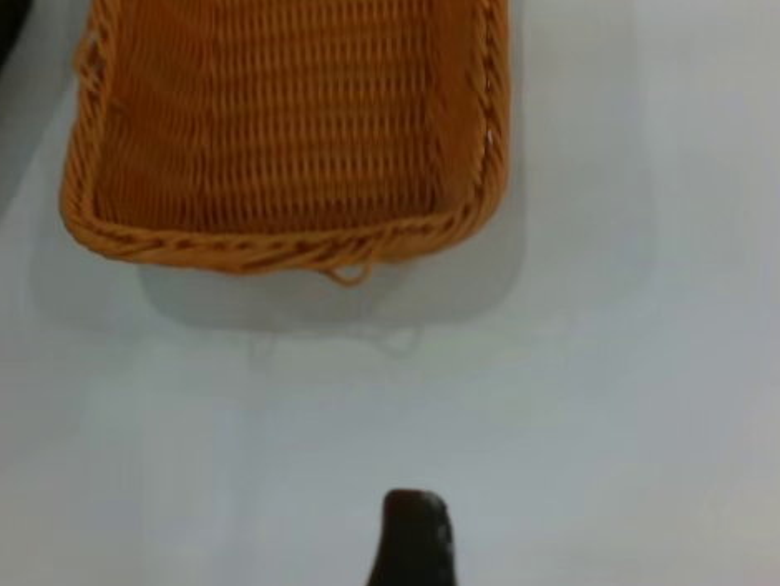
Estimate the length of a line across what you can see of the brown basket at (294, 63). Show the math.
Physical size ≈ 19.6 cm
Edges: (81, 78), (511, 81)
Apparent size = sqrt((511 - 81)^2 + (81 - 78)^2) = 430 px
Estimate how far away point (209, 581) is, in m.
0.46
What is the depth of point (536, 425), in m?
0.46
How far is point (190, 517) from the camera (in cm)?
47.4
